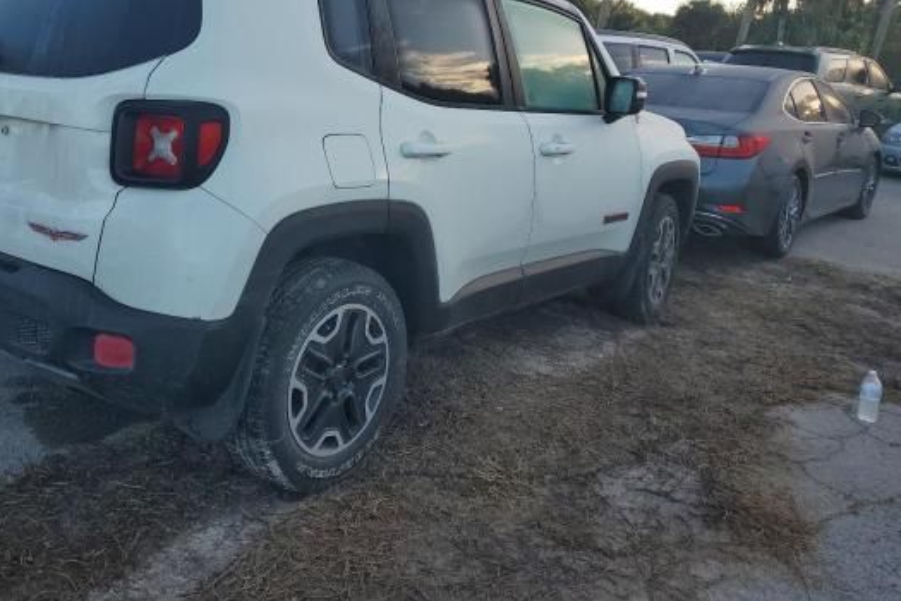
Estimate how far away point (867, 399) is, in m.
3.826
